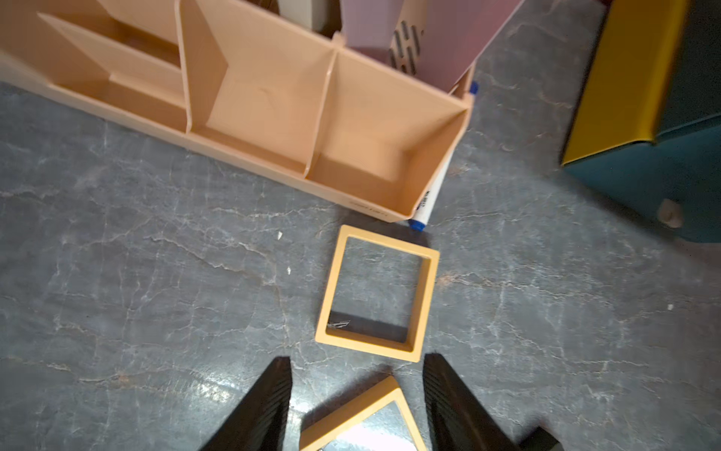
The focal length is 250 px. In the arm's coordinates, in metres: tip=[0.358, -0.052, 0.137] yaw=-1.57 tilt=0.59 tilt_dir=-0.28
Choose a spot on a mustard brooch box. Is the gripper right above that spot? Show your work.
Mustard brooch box: pixel (376, 297)
Where the gripper would land: (333, 304)
Error right in the picture ≈ 0.041 m
Error up in the picture ≈ 0.001 m
Picture right, in the arm's axes = (cos(yaw), sin(yaw)) = (cos(-1.57), sin(-1.57)) = (0.001, -1.000)
Picture up, in the arm's axes = (-sin(yaw), cos(yaw)) = (1.000, 0.001)
Move = error right × picture right + error up × picture up = 0.041 × (0.001, -1.000) + 0.001 × (1.000, 0.001) = (0.001, -0.041) m
Goal = tip + move = (0.358, -0.052) + (0.001, -0.041) = (0.359, -0.093) m
Distance to move = √(0.001² + (-0.041)²) = 0.041 m
Lined up (within 0.02 m)? 0.041 ≥ 0.02, so no
